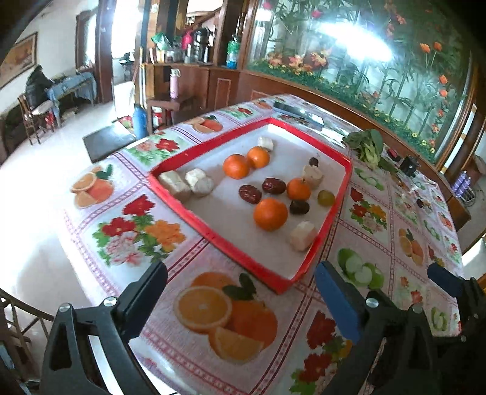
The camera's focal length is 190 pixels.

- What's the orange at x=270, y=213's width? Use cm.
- Around 3.6 centimeters across.
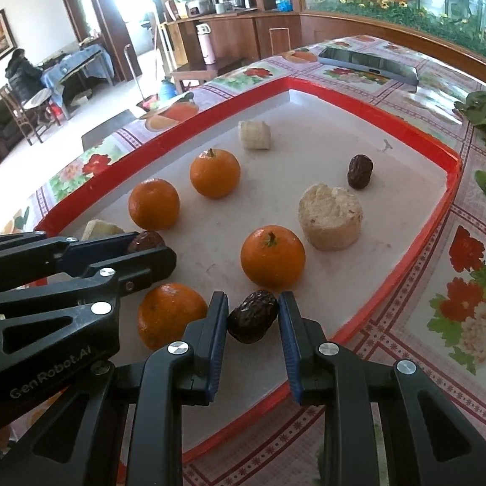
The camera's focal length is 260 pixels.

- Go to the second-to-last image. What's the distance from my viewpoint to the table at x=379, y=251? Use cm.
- 21.4 centimeters, roughly.
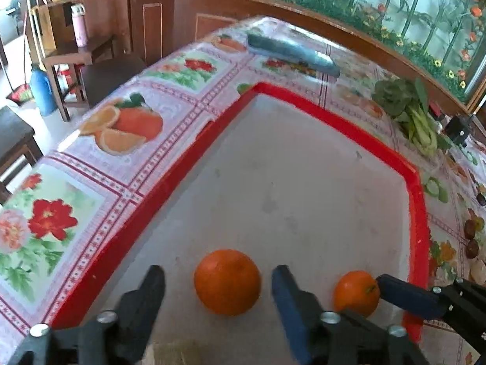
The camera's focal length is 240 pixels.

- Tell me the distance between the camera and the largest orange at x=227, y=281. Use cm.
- About 11.2 centimeters.
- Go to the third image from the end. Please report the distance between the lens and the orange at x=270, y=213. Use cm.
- Depth: 19.0 centimeters.
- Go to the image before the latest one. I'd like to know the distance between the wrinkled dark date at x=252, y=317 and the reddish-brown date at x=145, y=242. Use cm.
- I get 7.4 centimeters.
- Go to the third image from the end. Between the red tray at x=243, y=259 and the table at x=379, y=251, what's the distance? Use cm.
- ~21.3 centimeters
